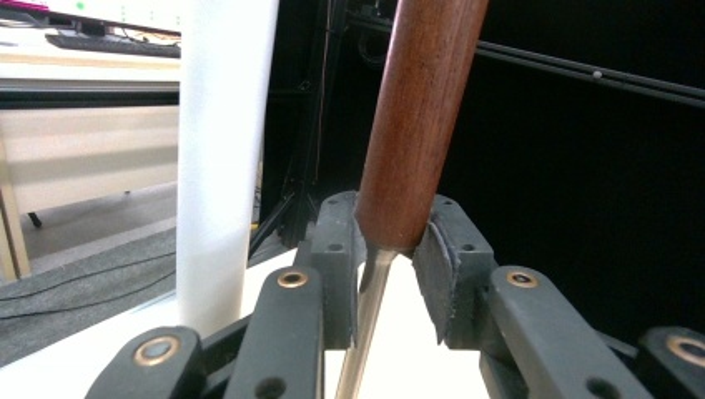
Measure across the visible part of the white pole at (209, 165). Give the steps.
Actual size ≈ 1.7 cm
Edges: (178, 163), (256, 169)
Size in pixels = √((256 - 178)² + (169 - 163)²) = 78 px
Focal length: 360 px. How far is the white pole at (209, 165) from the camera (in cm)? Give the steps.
Distance from the camera = focal length × actual size / size in pixels = 360 × 1.7 / 78 = 7.8 cm
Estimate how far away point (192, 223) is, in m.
0.086
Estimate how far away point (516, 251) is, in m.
1.230
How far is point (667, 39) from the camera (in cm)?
87.3
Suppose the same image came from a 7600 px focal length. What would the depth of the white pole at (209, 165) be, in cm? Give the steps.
Distance from the camera = focal length × actual size / size in pixels = 7600 × 1.7 / 78 = 165.6 cm
